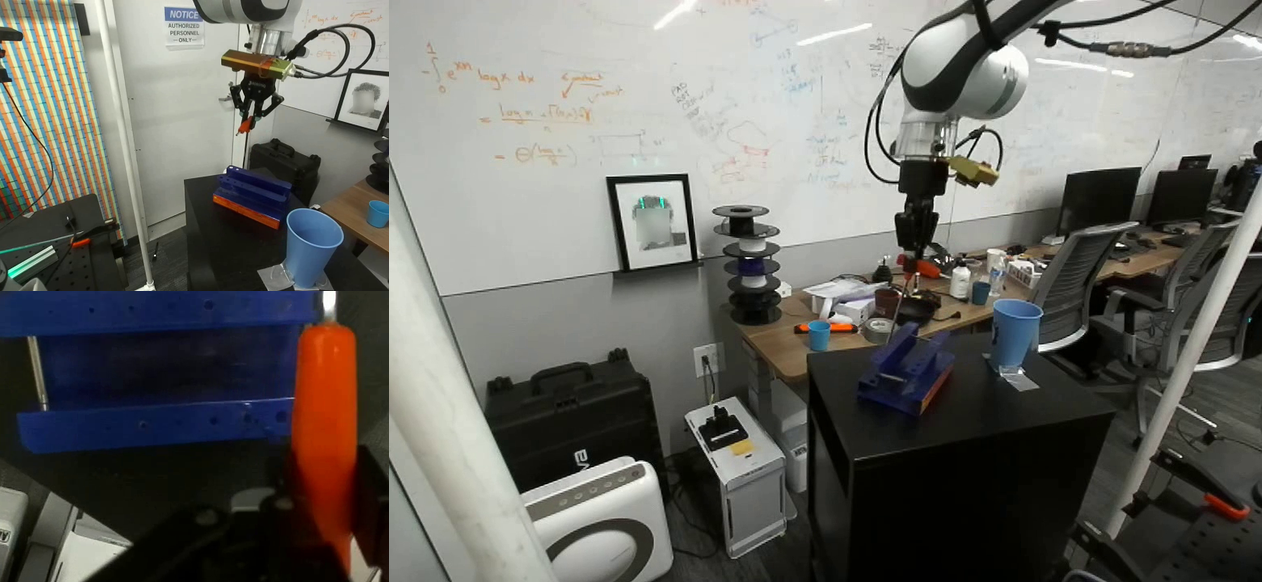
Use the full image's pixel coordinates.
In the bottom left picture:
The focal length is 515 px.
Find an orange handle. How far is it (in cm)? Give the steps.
Position in the image: (326, 399)
Edges: (290, 444), (356, 447)
Apparent size = sqrt((356 - 290)^2 + (447 - 444)^2) = 66 px
Real size ≈ 2.0 cm
Distance from the camera = focal length * real size / apparent size = 515 * 2.0 / 66 = 15.6 cm
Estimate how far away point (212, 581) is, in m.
0.119
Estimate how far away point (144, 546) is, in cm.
10.8
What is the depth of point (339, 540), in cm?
15.2
